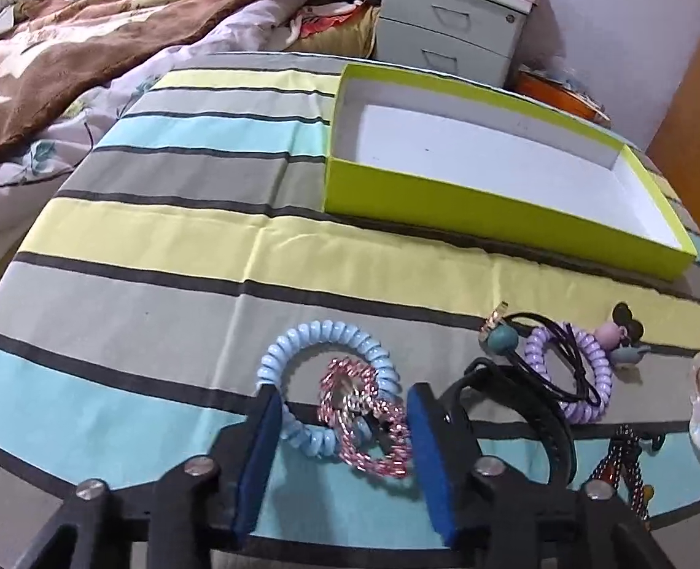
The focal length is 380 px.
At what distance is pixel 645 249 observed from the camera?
19.2cm

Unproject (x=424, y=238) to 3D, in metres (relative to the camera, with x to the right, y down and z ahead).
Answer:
(0.039, -0.024, 0.195)

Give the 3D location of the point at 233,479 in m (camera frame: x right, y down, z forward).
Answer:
(-0.025, 0.042, 0.071)

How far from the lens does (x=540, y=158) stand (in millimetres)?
276

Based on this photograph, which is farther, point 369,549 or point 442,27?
point 442,27

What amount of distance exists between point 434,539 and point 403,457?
3.4 cm

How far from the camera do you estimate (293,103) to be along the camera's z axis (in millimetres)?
271

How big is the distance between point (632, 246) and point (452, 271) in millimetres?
130

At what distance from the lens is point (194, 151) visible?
22.1 cm

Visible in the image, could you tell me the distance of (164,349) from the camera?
5.49 inches

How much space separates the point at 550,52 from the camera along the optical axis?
1.032m

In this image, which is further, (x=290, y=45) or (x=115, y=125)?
(x=290, y=45)

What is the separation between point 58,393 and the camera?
118mm

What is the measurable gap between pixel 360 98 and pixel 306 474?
0.268 meters

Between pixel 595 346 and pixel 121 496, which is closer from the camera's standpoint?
pixel 121 496

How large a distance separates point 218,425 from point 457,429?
0.084m

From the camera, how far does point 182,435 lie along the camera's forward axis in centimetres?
12.0
